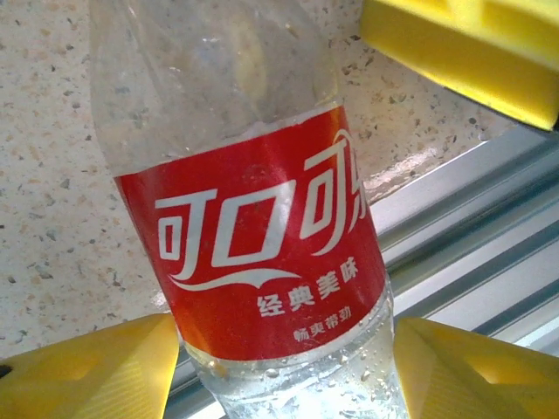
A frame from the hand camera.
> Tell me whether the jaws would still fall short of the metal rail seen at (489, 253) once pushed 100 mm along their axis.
Nope
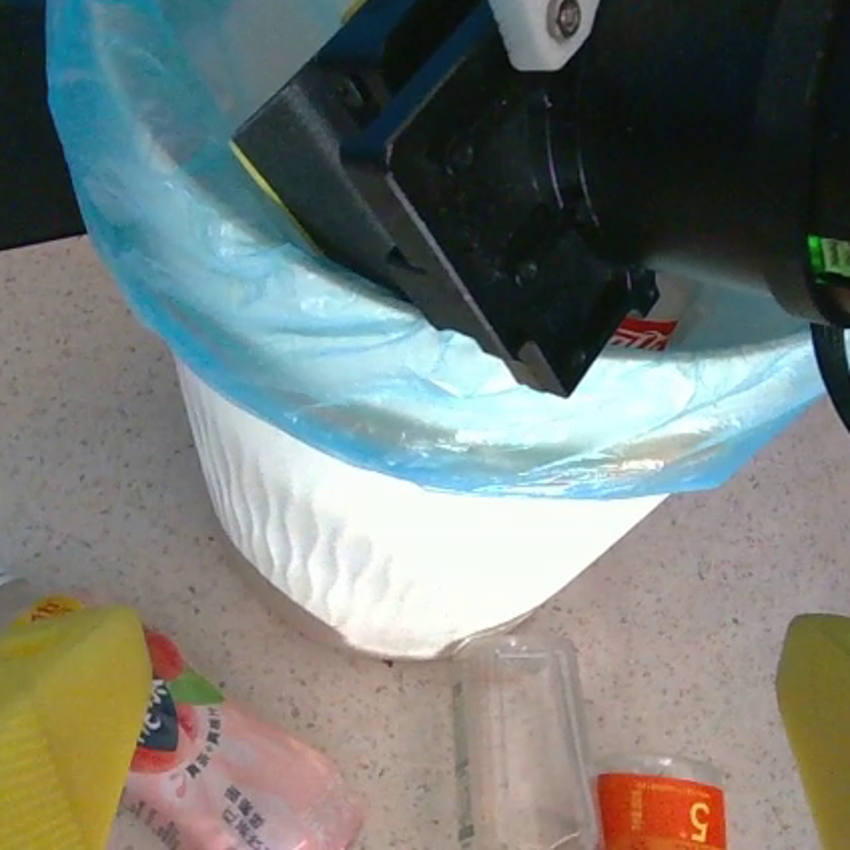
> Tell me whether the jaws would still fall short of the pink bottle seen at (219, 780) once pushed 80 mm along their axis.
Yep
